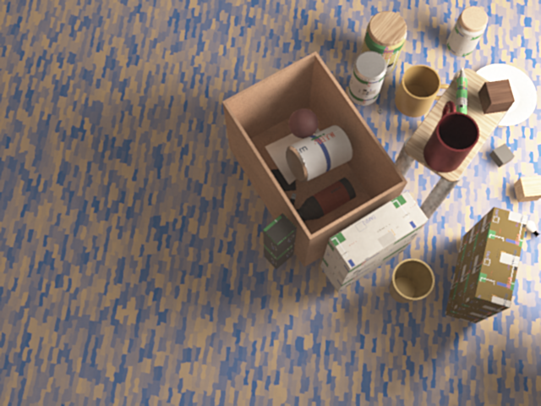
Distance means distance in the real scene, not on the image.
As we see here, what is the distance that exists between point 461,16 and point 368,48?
0.670ft

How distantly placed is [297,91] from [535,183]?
516 mm

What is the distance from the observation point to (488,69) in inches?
57.62

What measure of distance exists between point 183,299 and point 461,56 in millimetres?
799

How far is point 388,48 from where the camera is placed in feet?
4.455

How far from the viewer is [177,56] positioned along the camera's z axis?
1.490m

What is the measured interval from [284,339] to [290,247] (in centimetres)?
18.6

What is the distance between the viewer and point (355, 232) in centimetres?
113.7

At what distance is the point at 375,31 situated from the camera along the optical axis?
1349 millimetres

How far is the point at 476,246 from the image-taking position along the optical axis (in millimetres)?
1215

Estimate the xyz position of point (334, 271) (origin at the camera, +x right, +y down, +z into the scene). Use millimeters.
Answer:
(119, 126, 1245)

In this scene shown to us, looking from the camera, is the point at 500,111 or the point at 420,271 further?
the point at 420,271

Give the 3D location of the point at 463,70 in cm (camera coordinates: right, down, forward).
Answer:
(34.2, -23.4, 118.8)

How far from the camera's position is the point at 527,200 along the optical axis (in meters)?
1.373

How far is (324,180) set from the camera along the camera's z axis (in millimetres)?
1397

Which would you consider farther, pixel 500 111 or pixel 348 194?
pixel 348 194
